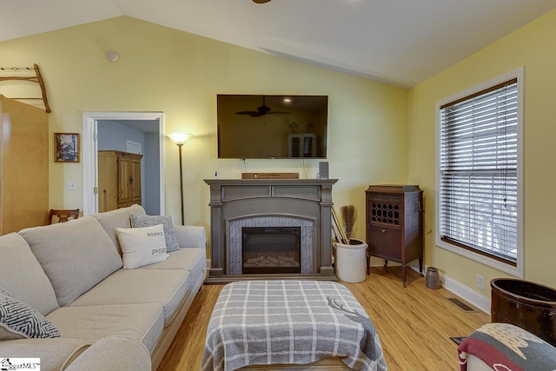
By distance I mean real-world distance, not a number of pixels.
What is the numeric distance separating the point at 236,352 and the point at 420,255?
2.72 meters

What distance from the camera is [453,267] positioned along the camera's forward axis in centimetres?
274

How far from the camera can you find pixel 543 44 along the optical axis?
188cm

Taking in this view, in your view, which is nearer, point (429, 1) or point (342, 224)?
point (429, 1)

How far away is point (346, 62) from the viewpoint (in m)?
3.14

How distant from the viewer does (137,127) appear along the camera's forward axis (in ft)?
19.2

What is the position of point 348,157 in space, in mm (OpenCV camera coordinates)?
(963, -378, 3471)

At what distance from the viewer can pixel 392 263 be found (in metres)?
3.56

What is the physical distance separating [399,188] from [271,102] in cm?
184

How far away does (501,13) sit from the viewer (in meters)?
1.91

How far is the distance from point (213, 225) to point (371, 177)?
7.17 ft

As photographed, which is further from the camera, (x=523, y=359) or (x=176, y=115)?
(x=176, y=115)

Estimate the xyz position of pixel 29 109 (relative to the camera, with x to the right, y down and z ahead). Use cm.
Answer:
(-298, -92, 306)

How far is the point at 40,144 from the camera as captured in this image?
10.5ft

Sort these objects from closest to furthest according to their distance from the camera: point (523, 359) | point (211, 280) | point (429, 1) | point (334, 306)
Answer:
point (523, 359), point (334, 306), point (429, 1), point (211, 280)

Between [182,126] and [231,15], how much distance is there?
1437mm

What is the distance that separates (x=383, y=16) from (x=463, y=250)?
7.80 ft

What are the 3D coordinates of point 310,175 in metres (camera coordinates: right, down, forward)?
(0.44, -0.14, 3.43)

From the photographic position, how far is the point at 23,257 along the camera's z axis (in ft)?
4.45

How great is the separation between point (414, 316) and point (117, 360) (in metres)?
2.35

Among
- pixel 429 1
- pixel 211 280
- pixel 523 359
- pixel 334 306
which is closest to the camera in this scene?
pixel 523 359

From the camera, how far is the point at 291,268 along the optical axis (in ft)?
10.4

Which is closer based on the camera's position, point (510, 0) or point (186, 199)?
point (510, 0)
